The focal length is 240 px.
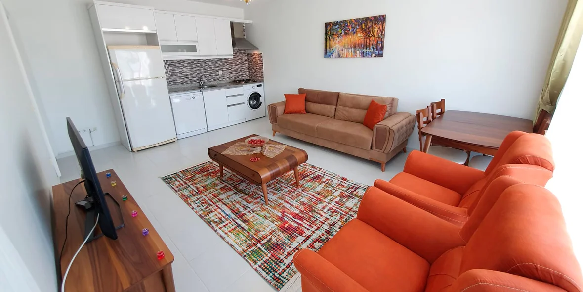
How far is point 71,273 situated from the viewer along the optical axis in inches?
42.4

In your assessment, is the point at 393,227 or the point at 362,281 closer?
the point at 362,281

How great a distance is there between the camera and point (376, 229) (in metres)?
1.50

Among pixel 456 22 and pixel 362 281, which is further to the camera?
pixel 456 22

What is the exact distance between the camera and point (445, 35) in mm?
3059

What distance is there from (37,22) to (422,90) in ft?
18.2

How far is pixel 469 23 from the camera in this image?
2857 millimetres

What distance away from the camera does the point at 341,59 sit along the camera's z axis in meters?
4.16

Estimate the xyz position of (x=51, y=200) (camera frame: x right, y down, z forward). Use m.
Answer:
(-1.70, 0.38, 1.72)

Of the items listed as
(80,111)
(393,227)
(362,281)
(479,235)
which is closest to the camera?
(479,235)

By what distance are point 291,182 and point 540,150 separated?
221 centimetres

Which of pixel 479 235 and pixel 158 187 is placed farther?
pixel 158 187

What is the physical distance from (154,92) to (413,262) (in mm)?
4276

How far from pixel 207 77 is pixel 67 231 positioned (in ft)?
14.7

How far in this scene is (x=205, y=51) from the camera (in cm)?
488

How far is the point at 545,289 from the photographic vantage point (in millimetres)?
558

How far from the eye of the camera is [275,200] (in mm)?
2641

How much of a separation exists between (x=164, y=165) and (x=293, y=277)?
107 inches

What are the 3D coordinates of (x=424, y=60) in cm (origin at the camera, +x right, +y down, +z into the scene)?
(181, -116, 330)

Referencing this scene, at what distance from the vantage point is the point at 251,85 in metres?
5.51

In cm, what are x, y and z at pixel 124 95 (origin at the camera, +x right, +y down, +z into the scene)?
(-259, -78, 374)

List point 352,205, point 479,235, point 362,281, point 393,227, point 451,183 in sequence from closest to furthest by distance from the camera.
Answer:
1. point 479,235
2. point 362,281
3. point 393,227
4. point 451,183
5. point 352,205

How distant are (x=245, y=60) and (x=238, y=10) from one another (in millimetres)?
1090
